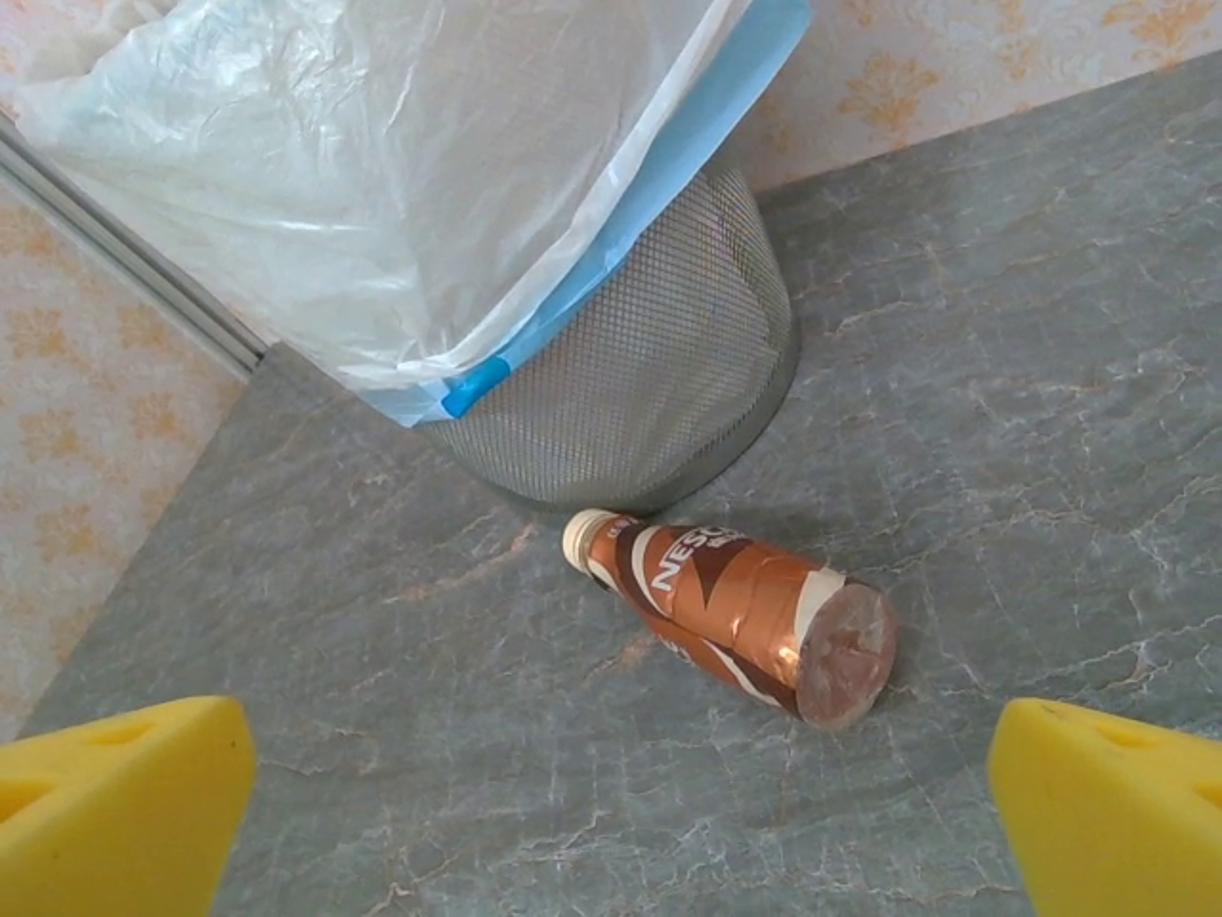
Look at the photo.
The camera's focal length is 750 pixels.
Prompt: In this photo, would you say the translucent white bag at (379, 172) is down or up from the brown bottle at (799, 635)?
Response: up

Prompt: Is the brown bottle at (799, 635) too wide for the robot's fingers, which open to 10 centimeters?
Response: No.

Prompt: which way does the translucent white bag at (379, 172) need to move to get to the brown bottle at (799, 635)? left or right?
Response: right

